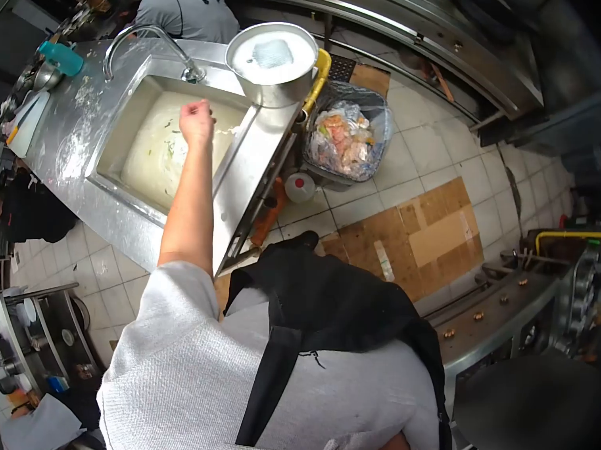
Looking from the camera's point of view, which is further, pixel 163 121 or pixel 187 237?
pixel 163 121

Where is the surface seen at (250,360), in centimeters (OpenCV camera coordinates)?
(-3.5, 10.0, 15.8)

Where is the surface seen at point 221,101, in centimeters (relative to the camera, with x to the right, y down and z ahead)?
(-23.1, -38.0, 64.7)

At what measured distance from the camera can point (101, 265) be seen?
1.409m

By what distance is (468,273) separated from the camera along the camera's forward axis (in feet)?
4.284

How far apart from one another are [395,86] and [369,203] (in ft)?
2.751

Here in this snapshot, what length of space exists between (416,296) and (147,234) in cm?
146.0

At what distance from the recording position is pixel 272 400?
13.1cm

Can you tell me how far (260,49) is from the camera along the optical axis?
44.0 centimetres

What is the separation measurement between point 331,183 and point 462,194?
0.908m

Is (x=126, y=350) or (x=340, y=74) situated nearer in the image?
(x=126, y=350)

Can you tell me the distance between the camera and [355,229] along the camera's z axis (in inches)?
53.26

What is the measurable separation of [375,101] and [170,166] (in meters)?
0.829

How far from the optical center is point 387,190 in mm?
1369

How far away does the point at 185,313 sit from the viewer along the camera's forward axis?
0.187 m

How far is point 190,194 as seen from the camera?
364 mm

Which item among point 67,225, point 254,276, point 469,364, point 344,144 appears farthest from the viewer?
point 67,225

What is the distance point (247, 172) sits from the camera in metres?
0.532

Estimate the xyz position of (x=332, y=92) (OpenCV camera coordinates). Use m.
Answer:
(0.149, -0.549, 0.908)

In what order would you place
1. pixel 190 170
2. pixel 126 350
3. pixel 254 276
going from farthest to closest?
pixel 190 170 > pixel 254 276 > pixel 126 350

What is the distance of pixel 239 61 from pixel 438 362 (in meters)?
0.642

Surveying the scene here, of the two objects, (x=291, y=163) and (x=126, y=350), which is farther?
(x=291, y=163)

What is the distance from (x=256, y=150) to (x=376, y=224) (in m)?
0.985
